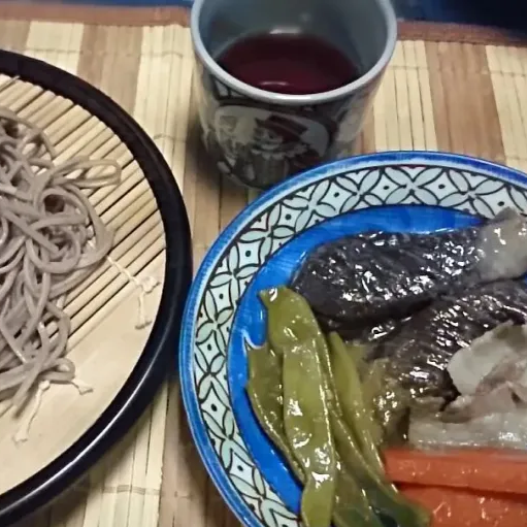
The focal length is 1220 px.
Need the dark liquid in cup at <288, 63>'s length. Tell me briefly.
I'd guess 6.1 centimetres.
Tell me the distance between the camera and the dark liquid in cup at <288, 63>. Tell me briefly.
Approximately 53.2 centimetres.
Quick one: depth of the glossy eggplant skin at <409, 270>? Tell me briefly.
That's 49.4 centimetres.
